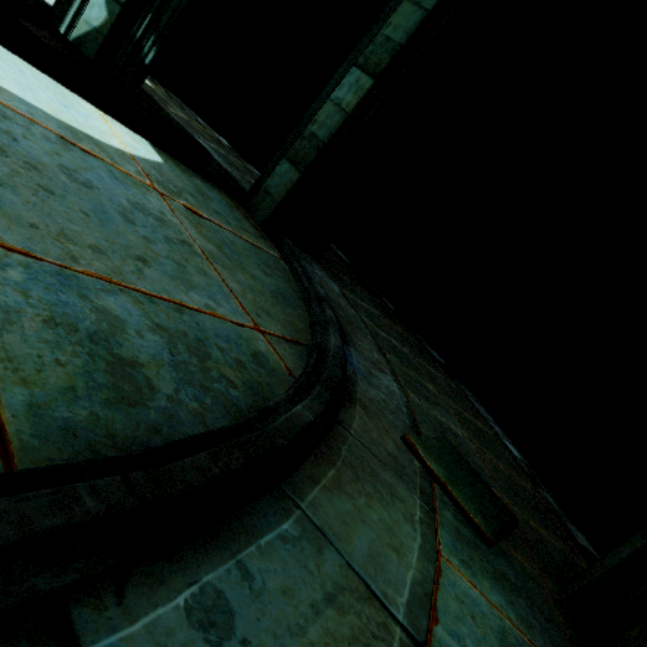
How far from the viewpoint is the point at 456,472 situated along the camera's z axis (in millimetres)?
2965

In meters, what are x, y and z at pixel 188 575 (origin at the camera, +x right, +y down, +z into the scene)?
(-0.31, 0.59, 1.04)

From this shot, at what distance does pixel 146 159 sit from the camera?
4242 mm

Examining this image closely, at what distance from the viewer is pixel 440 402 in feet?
15.6

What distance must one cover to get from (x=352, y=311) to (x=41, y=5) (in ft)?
18.6

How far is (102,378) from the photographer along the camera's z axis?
149 centimetres

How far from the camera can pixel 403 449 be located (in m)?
2.80

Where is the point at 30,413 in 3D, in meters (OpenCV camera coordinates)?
(-0.75, 0.24, 1.18)

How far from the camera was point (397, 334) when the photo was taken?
6292 mm

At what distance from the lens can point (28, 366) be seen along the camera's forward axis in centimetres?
131

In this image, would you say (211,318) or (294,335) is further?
(294,335)

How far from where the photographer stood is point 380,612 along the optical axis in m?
1.41

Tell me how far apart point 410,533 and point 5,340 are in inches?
66.4

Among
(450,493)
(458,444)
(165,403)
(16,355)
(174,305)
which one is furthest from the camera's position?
(458,444)

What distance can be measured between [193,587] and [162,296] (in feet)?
5.03

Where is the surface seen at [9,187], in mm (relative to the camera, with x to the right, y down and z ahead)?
(-1342, -570, 2078)

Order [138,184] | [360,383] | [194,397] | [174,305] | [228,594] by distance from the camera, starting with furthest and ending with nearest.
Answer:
[138,184] → [360,383] → [174,305] → [194,397] → [228,594]

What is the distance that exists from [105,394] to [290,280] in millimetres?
3196

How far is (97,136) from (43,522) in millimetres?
3597

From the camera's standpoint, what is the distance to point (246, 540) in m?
1.26

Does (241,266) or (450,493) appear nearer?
(450,493)

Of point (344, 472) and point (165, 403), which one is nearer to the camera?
point (165, 403)

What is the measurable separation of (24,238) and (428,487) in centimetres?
227
